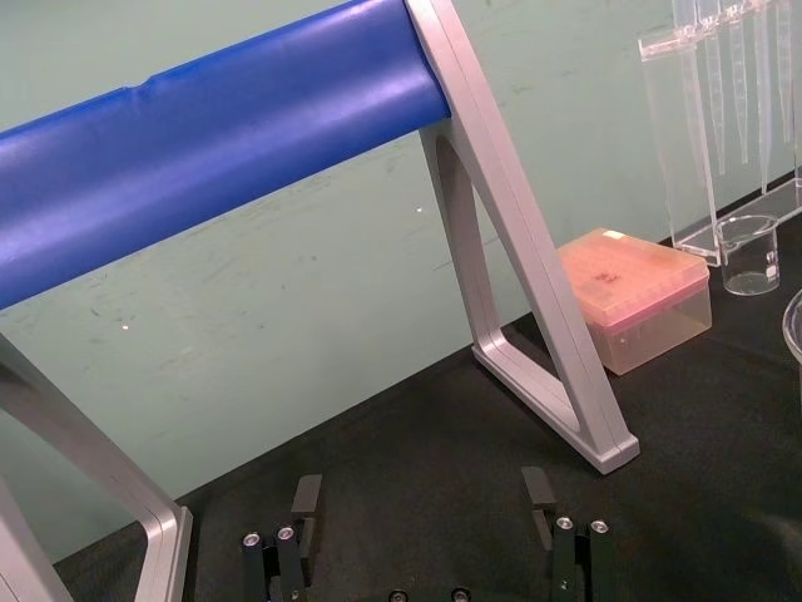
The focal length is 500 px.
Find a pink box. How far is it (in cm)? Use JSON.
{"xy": [633, 295], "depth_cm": 29.3}
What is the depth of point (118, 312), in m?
0.598
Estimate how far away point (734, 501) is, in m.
0.224
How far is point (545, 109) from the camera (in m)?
0.677
